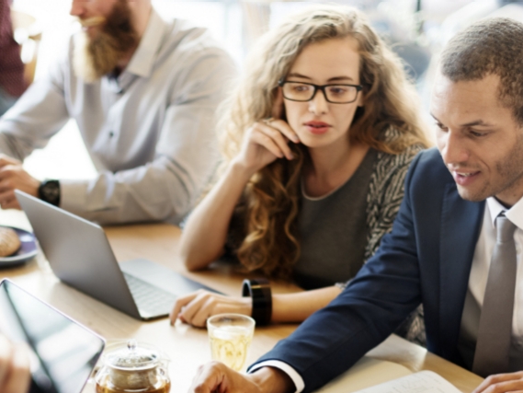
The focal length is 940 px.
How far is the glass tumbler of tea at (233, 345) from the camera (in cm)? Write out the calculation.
Opposite edges: (234, 313), (234, 371)
True size ≈ 10.8 cm
Size in pixels = 371 - 313 = 58 px
Distance = focal length · true size / size in pixels = 940 · 10.8 / 58 = 175.0 cm
